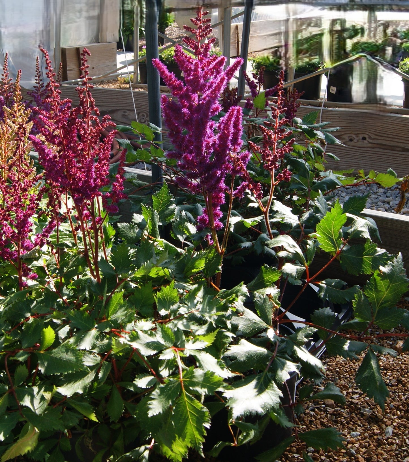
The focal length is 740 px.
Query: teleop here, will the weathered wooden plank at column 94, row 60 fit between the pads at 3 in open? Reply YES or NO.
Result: NO
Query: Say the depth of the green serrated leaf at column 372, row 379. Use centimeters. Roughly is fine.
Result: Estimated at 112 cm.
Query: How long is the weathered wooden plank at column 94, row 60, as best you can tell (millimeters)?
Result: Somewhere around 282 mm.
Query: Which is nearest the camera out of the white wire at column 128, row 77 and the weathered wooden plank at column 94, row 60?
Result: Closer: the white wire
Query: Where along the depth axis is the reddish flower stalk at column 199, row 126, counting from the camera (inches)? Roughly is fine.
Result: Roughly 46 in.
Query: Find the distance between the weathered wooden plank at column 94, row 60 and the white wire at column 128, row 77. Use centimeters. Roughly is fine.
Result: Just about 131 cm.
